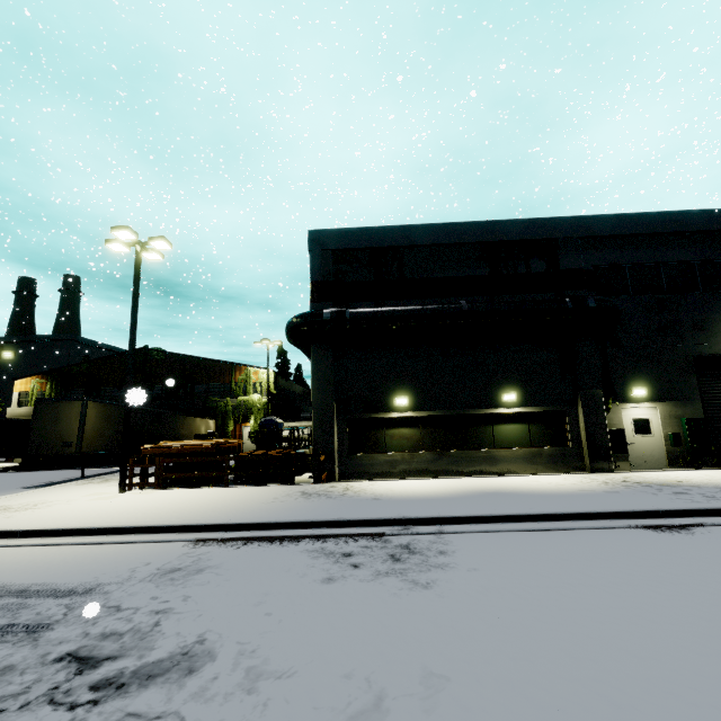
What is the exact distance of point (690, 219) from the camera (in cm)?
1584

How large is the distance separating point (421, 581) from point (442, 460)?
9.44 metres

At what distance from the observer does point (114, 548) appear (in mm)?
7828

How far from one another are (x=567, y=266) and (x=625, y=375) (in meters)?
5.21

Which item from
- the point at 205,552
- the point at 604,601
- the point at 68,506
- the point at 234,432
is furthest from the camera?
the point at 234,432

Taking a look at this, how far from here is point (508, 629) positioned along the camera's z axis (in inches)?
169

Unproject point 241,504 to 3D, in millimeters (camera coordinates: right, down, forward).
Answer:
(-3469, 4193, 10523)

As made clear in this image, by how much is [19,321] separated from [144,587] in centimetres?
7380

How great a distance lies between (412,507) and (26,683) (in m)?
7.40

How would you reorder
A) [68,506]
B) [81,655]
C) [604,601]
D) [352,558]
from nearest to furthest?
[81,655] → [604,601] → [352,558] → [68,506]

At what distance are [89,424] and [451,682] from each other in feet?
67.2

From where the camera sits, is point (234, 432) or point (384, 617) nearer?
point (384, 617)

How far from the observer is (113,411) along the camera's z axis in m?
19.7

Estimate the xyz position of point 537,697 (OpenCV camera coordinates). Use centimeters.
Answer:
(158, 301, 321)

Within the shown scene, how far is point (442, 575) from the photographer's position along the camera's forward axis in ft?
19.1

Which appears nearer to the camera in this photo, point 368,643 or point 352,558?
point 368,643

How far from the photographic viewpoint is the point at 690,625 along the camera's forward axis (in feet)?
13.8

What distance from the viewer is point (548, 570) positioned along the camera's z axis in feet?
19.2

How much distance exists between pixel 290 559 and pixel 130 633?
2780 millimetres

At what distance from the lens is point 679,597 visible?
4848 mm

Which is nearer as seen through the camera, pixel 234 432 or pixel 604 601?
pixel 604 601

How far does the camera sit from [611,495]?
9852 millimetres

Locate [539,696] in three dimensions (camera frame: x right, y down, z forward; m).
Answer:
(1.60, 3.01, 3.22)
